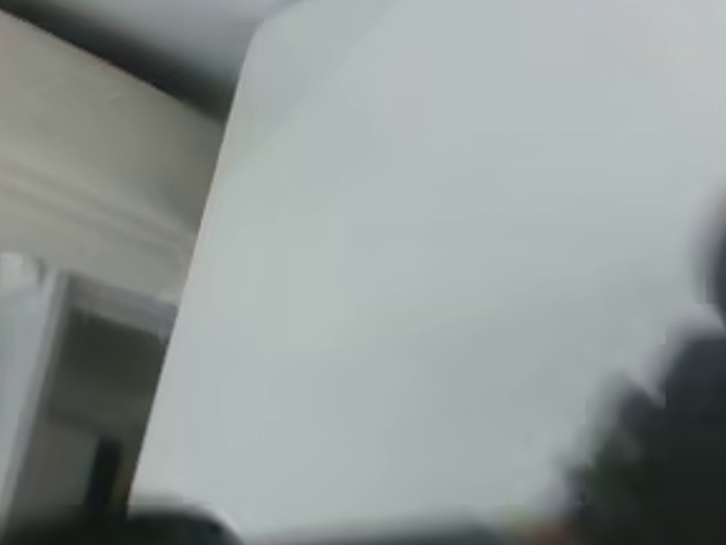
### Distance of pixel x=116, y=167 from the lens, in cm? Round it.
106

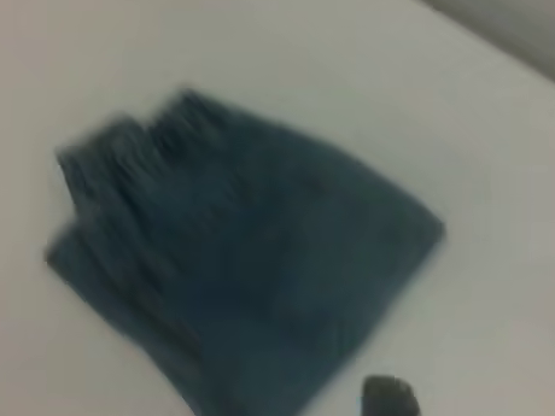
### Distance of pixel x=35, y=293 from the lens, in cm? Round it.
59

